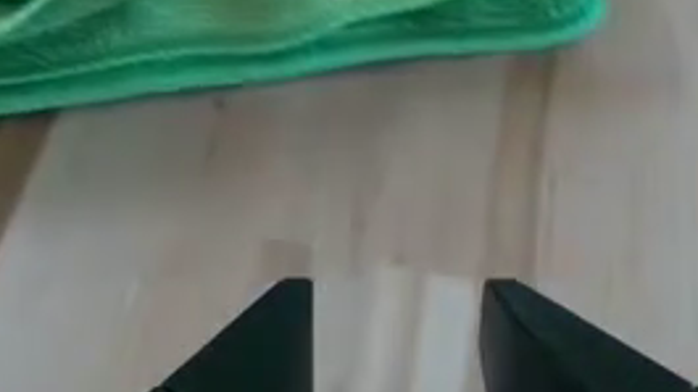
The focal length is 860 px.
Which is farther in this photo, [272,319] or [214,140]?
[214,140]

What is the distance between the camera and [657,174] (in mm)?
175

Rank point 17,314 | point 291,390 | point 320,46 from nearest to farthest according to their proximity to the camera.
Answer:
point 291,390 → point 17,314 → point 320,46

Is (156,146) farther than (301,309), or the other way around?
(156,146)

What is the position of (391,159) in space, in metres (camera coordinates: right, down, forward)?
(0.008, -0.007, 0.172)

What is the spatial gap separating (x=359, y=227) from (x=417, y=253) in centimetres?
1.2

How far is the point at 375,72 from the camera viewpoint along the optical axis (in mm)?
182

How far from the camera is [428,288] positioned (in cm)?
15.8

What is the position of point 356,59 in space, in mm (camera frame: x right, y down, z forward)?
(2, -29, 179)

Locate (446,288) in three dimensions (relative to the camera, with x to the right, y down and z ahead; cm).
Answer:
(1.8, 1.7, 15.9)

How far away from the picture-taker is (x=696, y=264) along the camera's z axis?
0.17 metres

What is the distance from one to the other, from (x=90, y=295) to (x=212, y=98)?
0.159 feet

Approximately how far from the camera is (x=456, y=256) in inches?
6.37

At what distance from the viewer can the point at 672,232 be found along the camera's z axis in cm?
16.8

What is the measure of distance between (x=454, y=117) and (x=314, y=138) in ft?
0.10

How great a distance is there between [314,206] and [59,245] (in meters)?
0.05

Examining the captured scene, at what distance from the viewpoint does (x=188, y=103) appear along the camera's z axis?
0.575 ft

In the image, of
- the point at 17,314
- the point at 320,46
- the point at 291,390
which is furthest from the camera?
the point at 320,46

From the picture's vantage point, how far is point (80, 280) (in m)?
0.15

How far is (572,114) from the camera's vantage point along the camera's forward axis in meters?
0.18

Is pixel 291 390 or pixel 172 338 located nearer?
pixel 291 390

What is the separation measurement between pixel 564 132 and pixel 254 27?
0.222 feet
